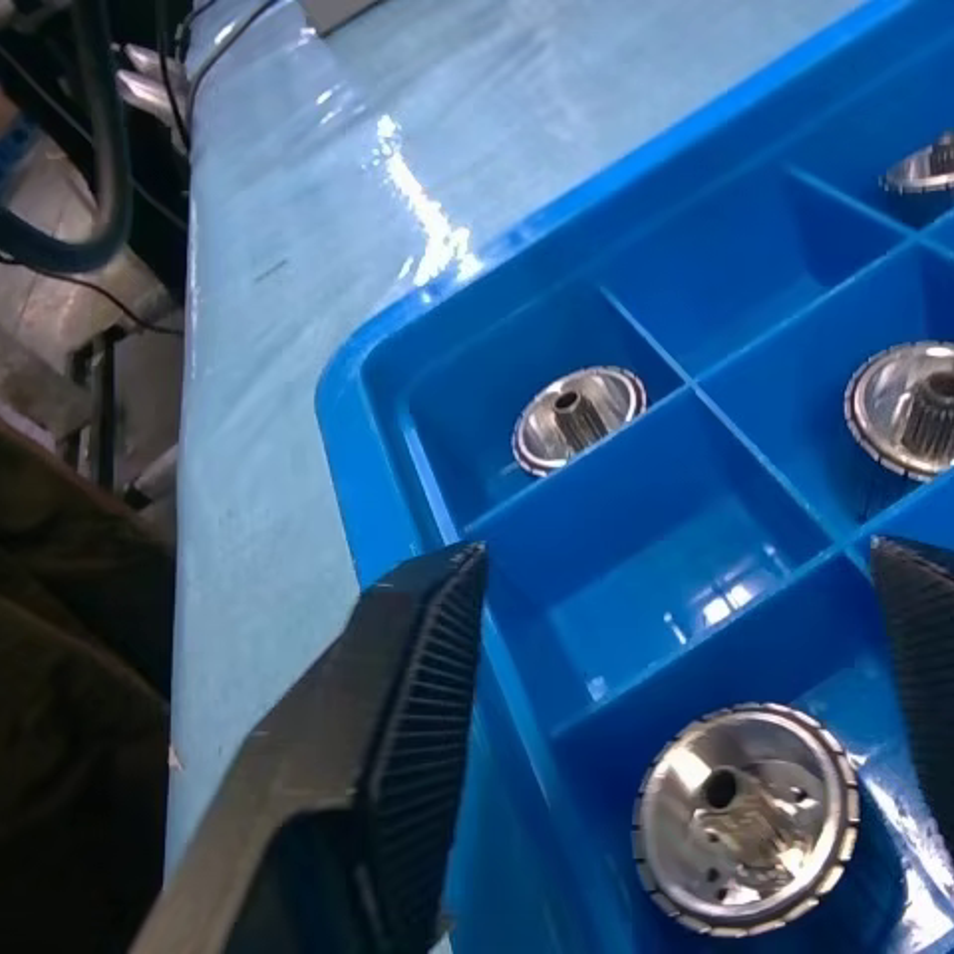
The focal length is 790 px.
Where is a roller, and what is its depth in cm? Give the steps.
Pixel: (744, 815)
Edge pixels: (635, 820), (859, 820)
Size in pixels = 859 - 635 = 224 px
True size ≈ 3.3 cm
Distance from the camera = focal length × true size / size in pixels = 790 × 3.3 / 224 = 11.6 cm
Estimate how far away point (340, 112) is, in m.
0.466
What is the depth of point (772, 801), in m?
0.119
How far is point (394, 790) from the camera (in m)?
0.065
